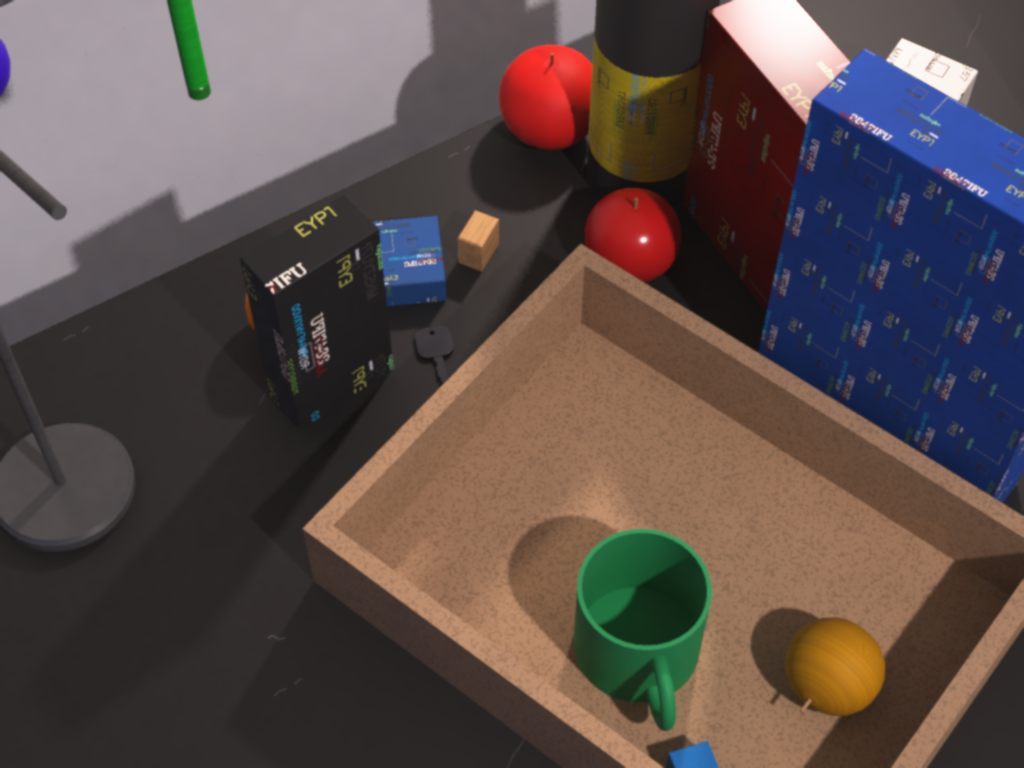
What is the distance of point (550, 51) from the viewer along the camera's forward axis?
53.21 inches

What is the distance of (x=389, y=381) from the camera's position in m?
1.27

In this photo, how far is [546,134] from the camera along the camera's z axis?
1350 mm

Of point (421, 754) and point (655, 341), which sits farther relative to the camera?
point (655, 341)

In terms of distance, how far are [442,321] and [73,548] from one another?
319 mm

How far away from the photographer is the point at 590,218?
1293 mm

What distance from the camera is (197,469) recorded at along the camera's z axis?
1.23 meters

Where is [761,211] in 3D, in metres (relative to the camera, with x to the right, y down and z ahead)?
(0.181, -0.125, 1.241)

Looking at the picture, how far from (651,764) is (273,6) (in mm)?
728

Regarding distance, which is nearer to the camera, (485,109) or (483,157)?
(483,157)

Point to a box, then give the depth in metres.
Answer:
[908,270], 1.055 metres

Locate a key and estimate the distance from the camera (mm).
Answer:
[435,347], 1283 mm

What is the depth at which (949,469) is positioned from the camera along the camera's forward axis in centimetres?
116.6

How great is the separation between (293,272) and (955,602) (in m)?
0.50

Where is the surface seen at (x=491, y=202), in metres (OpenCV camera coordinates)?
(-0.016, -0.144, 1.365)

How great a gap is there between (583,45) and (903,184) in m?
0.74

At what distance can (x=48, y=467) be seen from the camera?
1.19 m

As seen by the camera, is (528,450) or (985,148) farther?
(528,450)

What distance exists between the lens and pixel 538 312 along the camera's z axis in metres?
1.21
